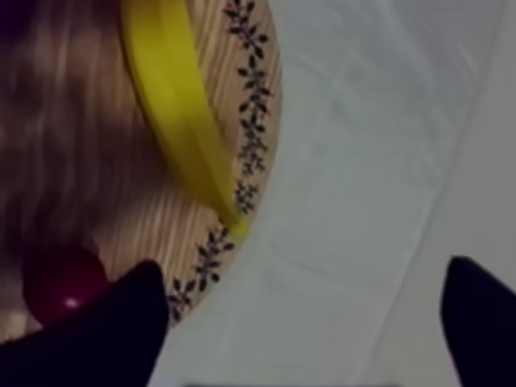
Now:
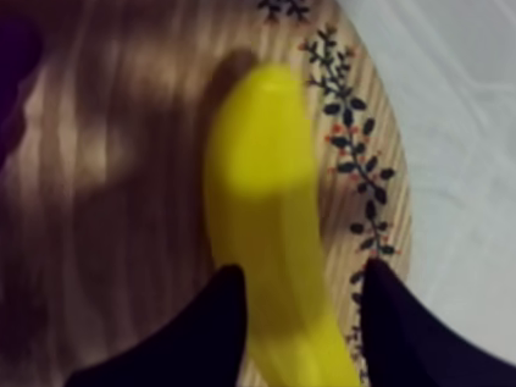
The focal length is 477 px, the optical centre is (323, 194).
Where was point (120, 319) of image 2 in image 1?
[87, 112]
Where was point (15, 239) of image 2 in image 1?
[30, 50]
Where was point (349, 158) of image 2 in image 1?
[237, 24]
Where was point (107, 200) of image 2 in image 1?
[90, 32]
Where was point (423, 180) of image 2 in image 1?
[290, 52]
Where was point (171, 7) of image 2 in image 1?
out of view
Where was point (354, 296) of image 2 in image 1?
[242, 121]
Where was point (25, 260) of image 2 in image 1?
[33, 64]
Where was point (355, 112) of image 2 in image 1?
out of view
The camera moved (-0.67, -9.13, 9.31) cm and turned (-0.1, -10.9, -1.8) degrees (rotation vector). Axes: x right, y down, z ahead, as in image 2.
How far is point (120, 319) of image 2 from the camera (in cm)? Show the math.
Same point in image 1: (87, 112)
Lens distortion: too large to triangulate
Depth by eye ≈ 15.3 cm
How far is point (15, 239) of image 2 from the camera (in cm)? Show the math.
Same point in image 1: (30, 50)
Lens distortion: too large to triangulate
Depth by eye ≈ 12.8 cm
